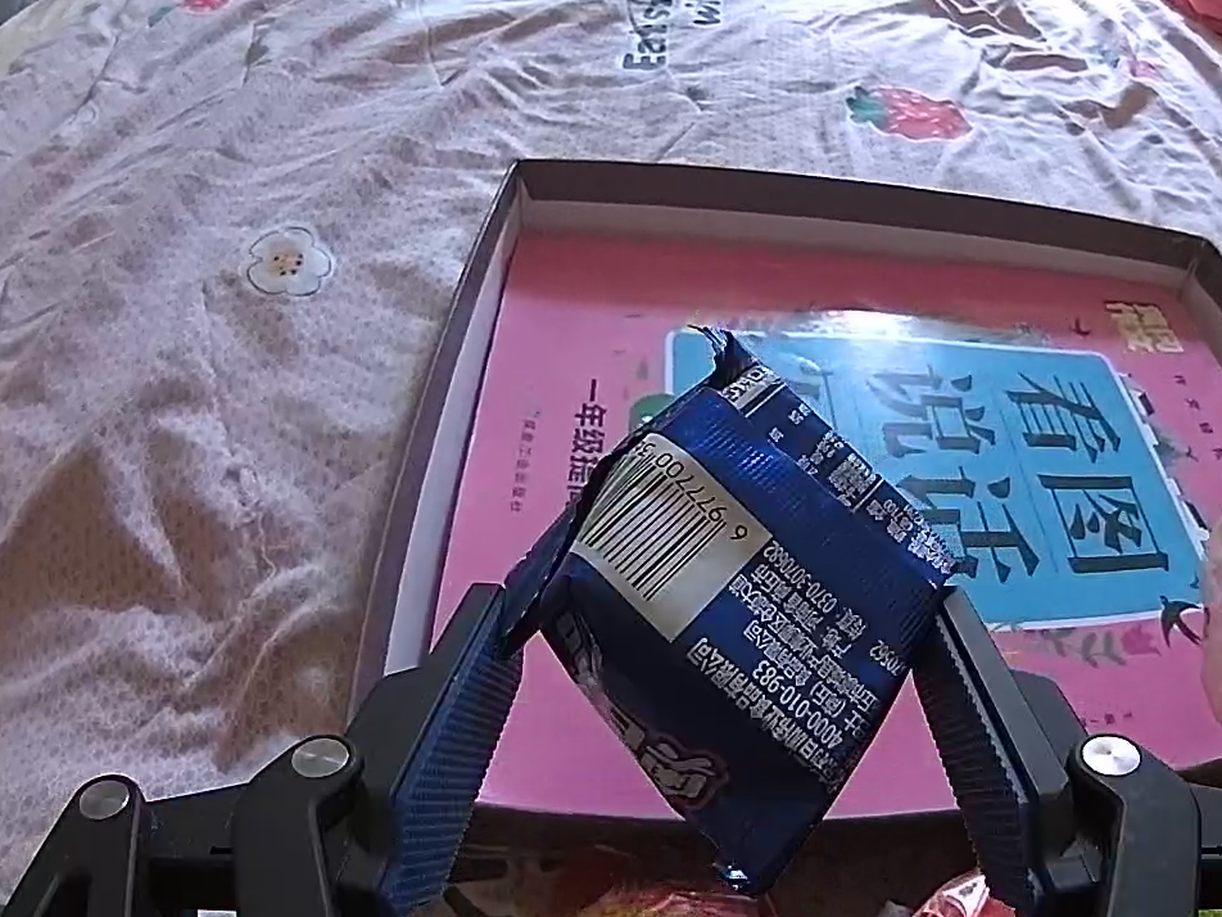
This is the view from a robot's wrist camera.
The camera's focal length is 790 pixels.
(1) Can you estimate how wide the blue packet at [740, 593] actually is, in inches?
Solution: Something like 2.0 in.
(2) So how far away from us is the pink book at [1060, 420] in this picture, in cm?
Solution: Its depth is about 25.6 cm.
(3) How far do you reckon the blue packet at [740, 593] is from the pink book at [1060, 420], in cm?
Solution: Close to 19.3 cm.
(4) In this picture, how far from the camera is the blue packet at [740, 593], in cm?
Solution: 10.1 cm, roughly.
